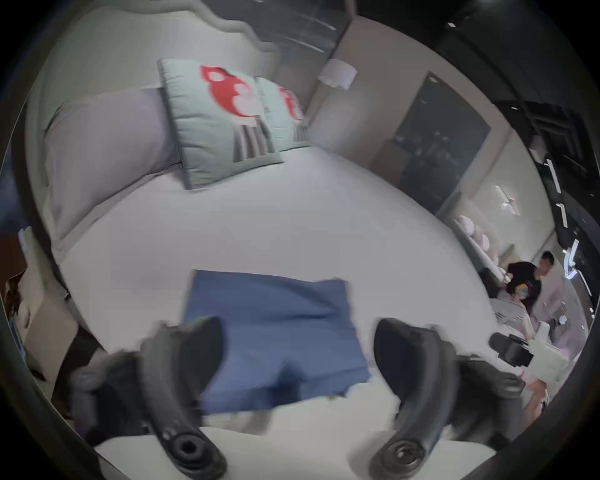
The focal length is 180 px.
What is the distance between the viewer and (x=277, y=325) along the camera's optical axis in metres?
0.22

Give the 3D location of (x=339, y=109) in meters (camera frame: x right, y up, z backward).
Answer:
(0.590, 1.951, -2.169)

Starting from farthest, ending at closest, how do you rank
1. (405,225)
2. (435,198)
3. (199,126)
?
(435,198), (405,225), (199,126)

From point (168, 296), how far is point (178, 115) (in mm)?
379

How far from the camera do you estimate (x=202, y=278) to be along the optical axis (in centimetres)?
22.6

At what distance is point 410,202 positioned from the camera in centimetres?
113.1

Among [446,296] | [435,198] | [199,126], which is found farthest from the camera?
[435,198]

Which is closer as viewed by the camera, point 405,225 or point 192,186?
point 192,186

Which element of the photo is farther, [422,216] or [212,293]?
[422,216]

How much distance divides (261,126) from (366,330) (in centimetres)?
60.2

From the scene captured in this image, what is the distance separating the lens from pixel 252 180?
0.47 m

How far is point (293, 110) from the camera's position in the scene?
79.5cm

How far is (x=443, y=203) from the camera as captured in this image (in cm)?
250.0

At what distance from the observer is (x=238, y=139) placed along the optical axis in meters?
0.41

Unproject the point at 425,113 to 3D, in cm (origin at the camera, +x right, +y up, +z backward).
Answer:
(190.9, 191.4, -179.7)

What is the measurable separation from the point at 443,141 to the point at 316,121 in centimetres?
209.7

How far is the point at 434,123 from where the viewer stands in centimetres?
183.0

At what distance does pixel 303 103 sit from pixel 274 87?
171.1cm

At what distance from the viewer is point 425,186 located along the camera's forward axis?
2.45 meters

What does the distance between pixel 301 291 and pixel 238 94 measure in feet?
1.81

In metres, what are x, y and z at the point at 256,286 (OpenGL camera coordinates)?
(-0.065, -0.069, -0.251)

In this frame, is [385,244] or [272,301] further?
[385,244]

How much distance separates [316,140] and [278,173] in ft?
7.90
